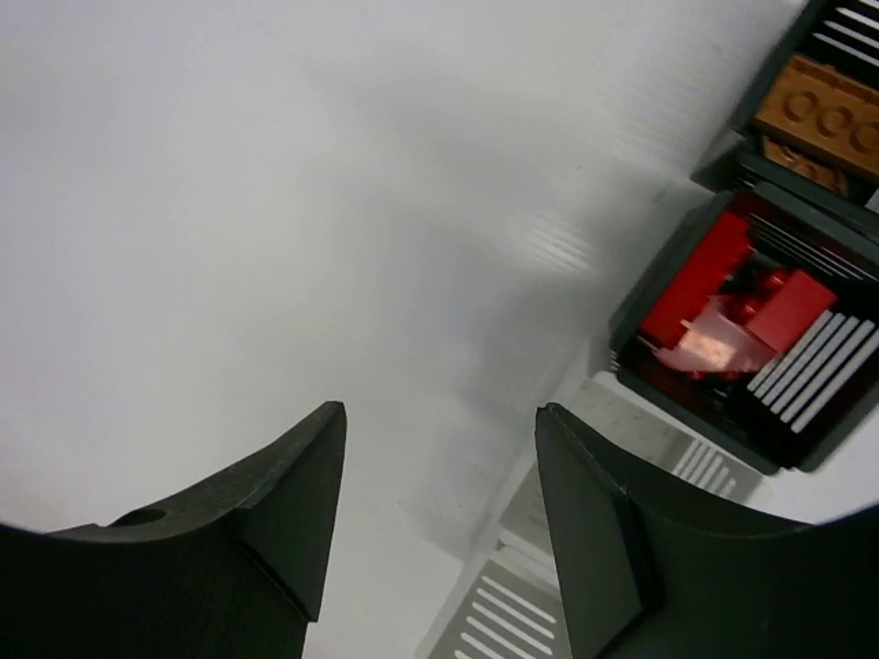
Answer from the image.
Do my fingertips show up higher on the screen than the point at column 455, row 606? Yes.
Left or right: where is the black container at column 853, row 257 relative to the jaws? Right.
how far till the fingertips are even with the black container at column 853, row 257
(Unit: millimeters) 58 millimeters.
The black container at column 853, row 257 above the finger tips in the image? Yes.
